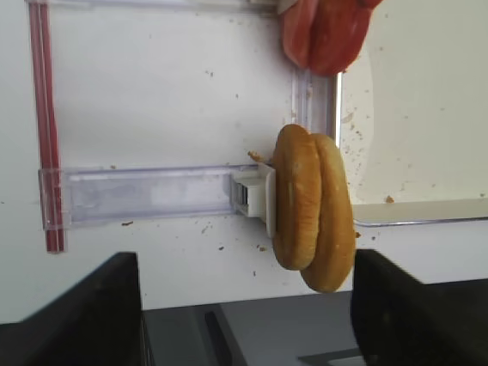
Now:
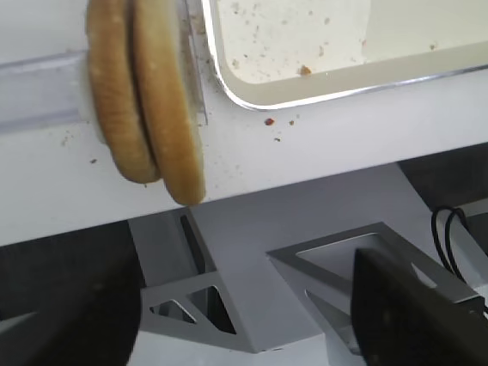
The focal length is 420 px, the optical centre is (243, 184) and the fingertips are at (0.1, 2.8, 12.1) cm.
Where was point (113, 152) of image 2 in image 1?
[296, 243]
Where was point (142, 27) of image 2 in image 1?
[328, 163]
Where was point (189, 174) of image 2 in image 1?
[346, 267]
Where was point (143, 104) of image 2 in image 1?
[325, 213]
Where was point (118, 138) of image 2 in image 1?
[305, 234]
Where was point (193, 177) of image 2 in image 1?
[347, 269]
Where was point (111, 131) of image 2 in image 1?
[302, 228]
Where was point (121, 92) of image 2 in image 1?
[315, 203]
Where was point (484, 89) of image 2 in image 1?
out of view
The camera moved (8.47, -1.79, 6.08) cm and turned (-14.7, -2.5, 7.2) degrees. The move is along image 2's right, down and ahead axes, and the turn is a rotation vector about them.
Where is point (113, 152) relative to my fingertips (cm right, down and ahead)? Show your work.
Match in image 1: (296, 243)
Lens distortion: small
Without the rotation = (296, 243) rotated by (14.7, 2.5, -7.2) degrees = (315, 127)
Disparity in x = 315 - 113 = 202 px
Pixels from centre = 315 - 243 = 72 px
Depth = (focal length · move right - pixels from centre · move ahead) / disparity = (420 · 8.47 - 72 · 6.08) / 202 = (3557.4 - 437.76) / 202 = 3119.64 / 202 = 15.4 cm
Right of the camera = (x - centre x) · depth / focal length = (113 - 243) · 15.4 / 420 = -4.8 cm
Down from the camera = (y - centre y) · depth / focal length = (152 - 184) · 15.4 / 420 = -1.2 cm
From the fingertips = (right, down, depth) - fingertips = (-4.8, -1.2, 15.4) - (0.1, 2.8, 12.1) = (-4.9, -4.0, 3.3) cm
If I closed now, would that point be between the fingertips? no
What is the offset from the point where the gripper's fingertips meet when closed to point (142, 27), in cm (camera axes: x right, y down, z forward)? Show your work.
Match in image 1: (328, 163)
Lens distortion: small
Without the rotation = (328, 163) rotated by (14.7, 2.5, -7.2) degrees = (342, 38)
Disparity in x = 342 - 142 = 200 px
Pixels from centre = 342 - 243 = 99 px
Depth = (focal length · move right - pixels from centre · move ahead) / disparity = (420 · 8.47 - 99 · 6.08) / 200 = (3557.4 - 601.92) / 200 = 2955.48 / 200 = 14.8 cm
Right of the camera = (x - centre x) · depth / focal length = (142 - 243) · 14.8 / 420 = -3.6 cm
Down from the camera = (y - centre y) · depth / focal length = (27 - 184) · 14.8 / 420 = -5.5 cm
From the fingertips = (right, down, depth) - fingertips = (-3.6, -5.5, 14.8) - (0.1, 2.8, 12.1) = (-3.7, -8.3, 2.7) cm
If I closed now, would that point be between the fingertips? no
